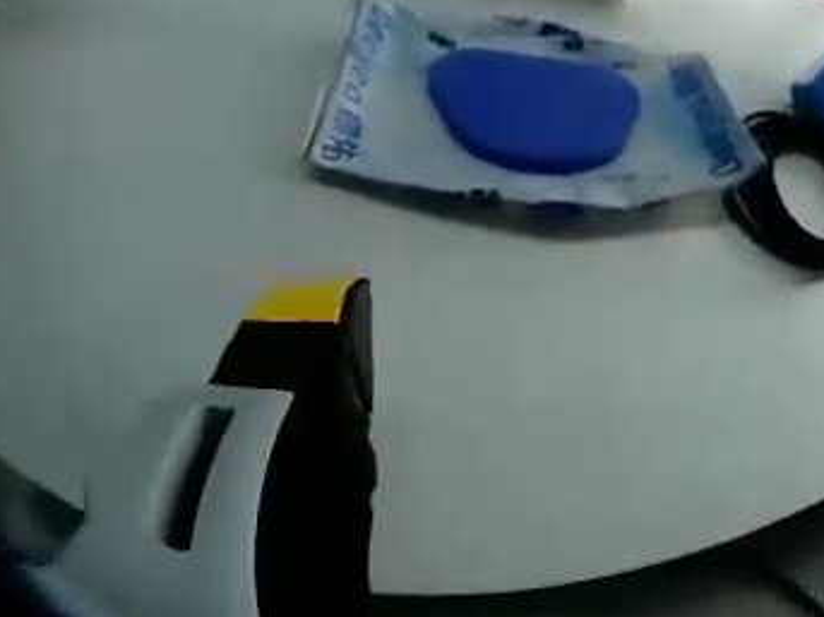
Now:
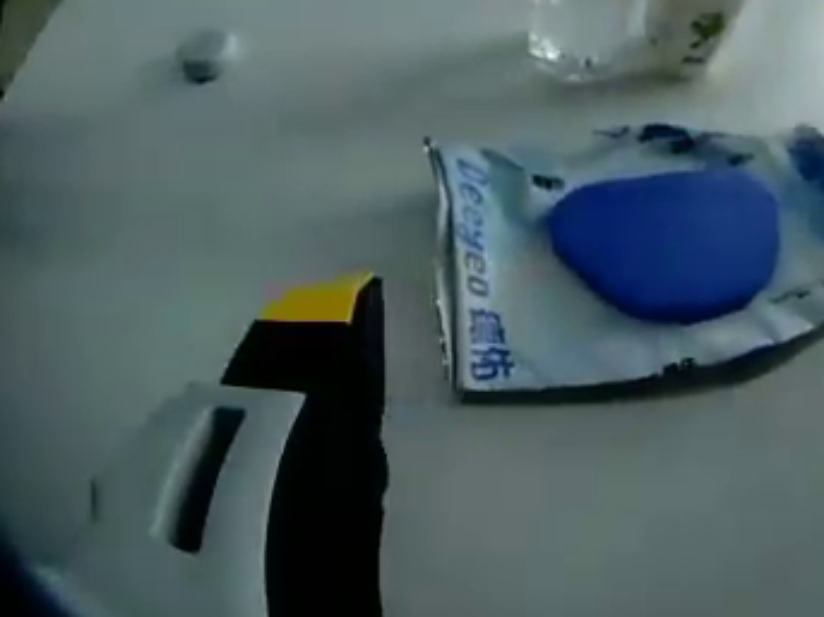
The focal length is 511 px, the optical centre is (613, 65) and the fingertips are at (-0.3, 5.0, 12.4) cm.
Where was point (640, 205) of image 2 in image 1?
[511, 74]
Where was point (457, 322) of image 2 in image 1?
[325, 113]
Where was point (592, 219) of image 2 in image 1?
[465, 73]
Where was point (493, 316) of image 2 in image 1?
[356, 118]
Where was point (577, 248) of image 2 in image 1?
[444, 90]
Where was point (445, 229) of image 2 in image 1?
[342, 47]
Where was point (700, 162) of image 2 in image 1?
[581, 57]
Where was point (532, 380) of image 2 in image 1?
[363, 169]
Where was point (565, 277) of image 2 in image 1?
[428, 108]
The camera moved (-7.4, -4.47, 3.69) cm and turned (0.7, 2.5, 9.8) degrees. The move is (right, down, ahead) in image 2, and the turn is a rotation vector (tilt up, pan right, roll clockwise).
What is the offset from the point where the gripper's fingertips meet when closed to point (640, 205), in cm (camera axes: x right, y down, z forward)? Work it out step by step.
Match in image 1: (511, 74)
Lens distortion: small
Corrected for the turn = (511, 74) rotated by (-0.7, -2.5, -9.8) degrees = (491, 100)
Disparity in x = 491 - 640 = -149 px
Pixels from centre = 491 - 613 = -122 px
Depth = (focal length * move right - pixels from centre * move ahead) / disparity = (511 * (-7.4) - (-122) * 3.69) / (-149) = (-3781.4 - (-450.18)) / (-149) = -3331.22 / (-149) = 22.4 cm
Right of the camera ~ 1.2 cm
Down from the camera ~ 6.3 cm
Offset = (right, down, depth) - fingertips = (1.2, 6.3, 22.4) - (-0.3, 5.0, 12.4) = (1.5, 1.3, 10.0) cm
Would closing now pinch that exact spot? no
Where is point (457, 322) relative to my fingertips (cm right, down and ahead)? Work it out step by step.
Match in image 1: (325, 113)
Lens distortion: too large to triangulate
Estimated depth ~ 15.4 cm
Right of the camera ~ -5.4 cm
Down from the camera ~ 8.9 cm
Offset = (right, down, depth) - fingertips = (-5.4, 8.9, 15.4) - (-0.3, 5.0, 12.4) = (-5.1, 3.9, 3.0) cm
Would closing now pinch that exact spot? no
